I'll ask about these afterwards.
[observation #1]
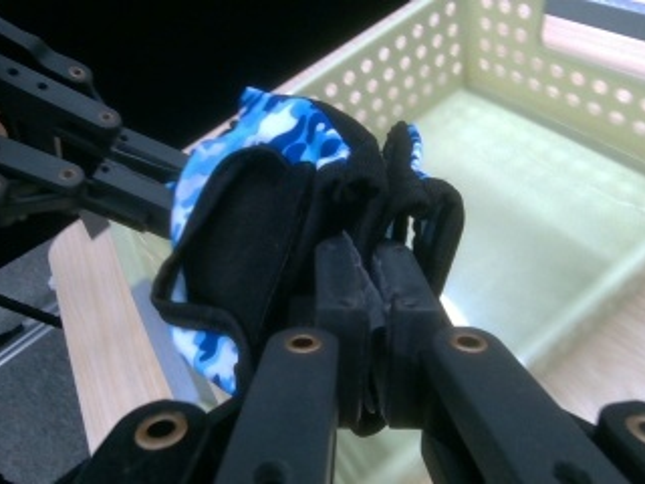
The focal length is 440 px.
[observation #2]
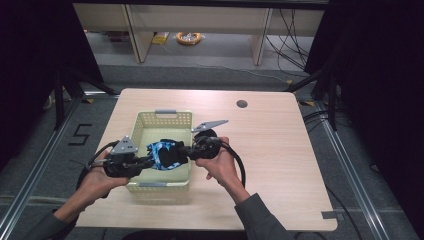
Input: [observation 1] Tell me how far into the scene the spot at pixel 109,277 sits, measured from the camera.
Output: 13.7 inches, roughly.
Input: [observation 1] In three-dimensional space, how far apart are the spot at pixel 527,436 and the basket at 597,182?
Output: Roughly 10.5 inches in a straight line.
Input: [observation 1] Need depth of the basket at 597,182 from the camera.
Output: Roughly 10.6 inches.
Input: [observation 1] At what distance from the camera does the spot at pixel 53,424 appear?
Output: 40.6 inches.
